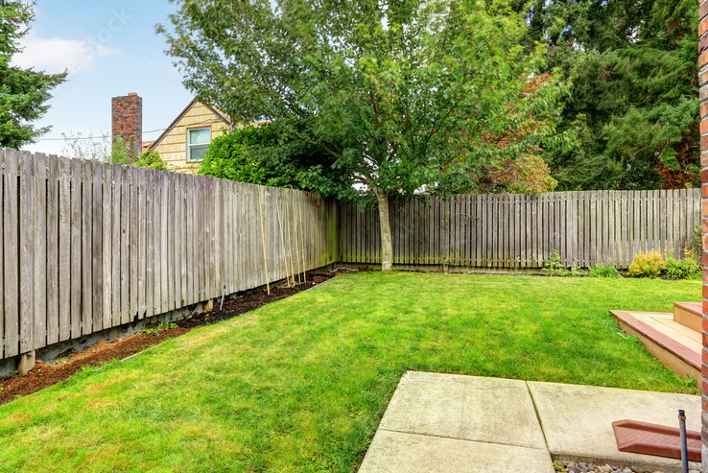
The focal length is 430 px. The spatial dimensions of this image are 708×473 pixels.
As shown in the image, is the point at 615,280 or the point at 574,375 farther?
the point at 615,280

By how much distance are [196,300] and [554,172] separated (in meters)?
12.1

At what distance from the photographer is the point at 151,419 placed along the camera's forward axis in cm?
231

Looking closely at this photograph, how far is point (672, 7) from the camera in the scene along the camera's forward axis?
11554 mm

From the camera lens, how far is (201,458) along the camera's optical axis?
1.97 meters

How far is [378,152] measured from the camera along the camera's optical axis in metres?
7.91

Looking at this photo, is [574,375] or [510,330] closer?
[574,375]

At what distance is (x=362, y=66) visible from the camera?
6.95 metres

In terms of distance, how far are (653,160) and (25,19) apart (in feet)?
52.4

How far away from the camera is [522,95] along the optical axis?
9097mm

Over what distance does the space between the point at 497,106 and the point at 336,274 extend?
4.36m

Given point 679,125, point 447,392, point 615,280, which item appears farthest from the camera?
point 679,125

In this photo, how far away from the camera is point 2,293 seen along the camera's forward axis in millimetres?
2748

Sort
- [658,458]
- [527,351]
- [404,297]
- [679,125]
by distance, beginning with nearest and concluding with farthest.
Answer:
[658,458]
[527,351]
[404,297]
[679,125]

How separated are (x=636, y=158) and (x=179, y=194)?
1231 centimetres

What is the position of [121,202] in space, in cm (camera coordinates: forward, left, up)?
(381, 216, 31)

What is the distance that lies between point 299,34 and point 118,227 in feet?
16.7

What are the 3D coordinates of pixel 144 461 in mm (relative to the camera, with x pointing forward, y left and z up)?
(1918, 963, -1029)

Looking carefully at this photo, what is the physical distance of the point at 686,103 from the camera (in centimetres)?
1025

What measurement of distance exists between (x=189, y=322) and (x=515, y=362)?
10.9 feet

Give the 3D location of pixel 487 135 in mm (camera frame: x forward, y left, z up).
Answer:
(9957, -3058, 2338)

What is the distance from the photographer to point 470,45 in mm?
6765

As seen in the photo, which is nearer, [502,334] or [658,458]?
[658,458]
